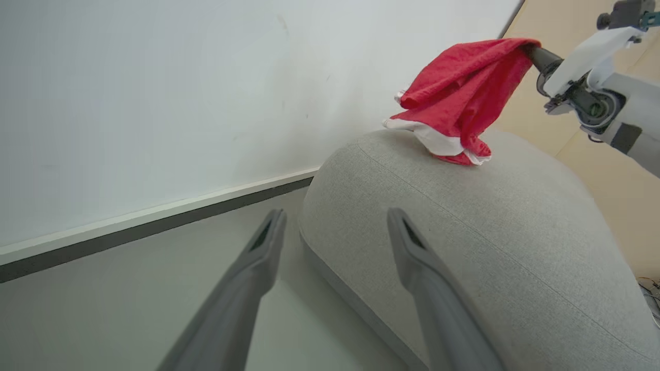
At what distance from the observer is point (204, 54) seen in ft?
1.281

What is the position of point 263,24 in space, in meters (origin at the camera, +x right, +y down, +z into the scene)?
(-0.116, -0.298, 0.428)

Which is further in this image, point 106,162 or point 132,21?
point 106,162

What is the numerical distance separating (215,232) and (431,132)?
1.670 ft

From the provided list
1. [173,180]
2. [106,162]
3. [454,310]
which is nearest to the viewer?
[454,310]

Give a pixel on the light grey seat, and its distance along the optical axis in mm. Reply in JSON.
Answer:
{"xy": [464, 232], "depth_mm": 340}

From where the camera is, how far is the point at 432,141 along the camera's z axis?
40.2 cm

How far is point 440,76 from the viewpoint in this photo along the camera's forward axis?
397 millimetres

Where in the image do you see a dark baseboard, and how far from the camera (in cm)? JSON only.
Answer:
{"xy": [155, 227], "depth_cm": 51.5}

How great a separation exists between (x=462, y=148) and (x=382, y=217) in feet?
0.581

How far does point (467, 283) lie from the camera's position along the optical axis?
1.076 feet

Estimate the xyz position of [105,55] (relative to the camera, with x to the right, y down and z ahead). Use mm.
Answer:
(-288, -180, 306)

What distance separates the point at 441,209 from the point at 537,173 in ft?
1.006

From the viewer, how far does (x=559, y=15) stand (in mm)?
974

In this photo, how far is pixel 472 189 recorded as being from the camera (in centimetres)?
38.4

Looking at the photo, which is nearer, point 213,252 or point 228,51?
point 228,51

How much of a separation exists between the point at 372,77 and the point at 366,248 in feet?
1.819

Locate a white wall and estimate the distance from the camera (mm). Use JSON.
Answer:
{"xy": [155, 103], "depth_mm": 384}

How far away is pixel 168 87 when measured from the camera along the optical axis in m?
0.384

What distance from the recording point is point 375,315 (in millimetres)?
443
